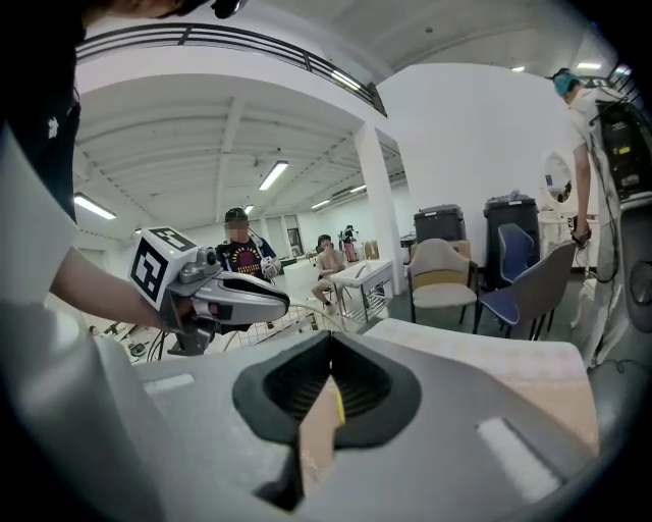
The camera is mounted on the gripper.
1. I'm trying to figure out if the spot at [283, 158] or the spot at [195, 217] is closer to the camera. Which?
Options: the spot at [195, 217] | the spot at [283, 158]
the spot at [283, 158]
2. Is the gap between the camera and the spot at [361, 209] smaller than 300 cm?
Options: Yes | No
No
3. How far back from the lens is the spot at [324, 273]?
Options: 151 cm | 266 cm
266 cm
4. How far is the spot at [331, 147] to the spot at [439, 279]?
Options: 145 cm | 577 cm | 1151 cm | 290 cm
290 cm
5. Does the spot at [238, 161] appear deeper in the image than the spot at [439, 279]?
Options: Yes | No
Yes
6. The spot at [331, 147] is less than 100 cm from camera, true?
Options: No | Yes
No
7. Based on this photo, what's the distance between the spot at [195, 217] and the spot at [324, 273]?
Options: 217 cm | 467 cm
467 cm
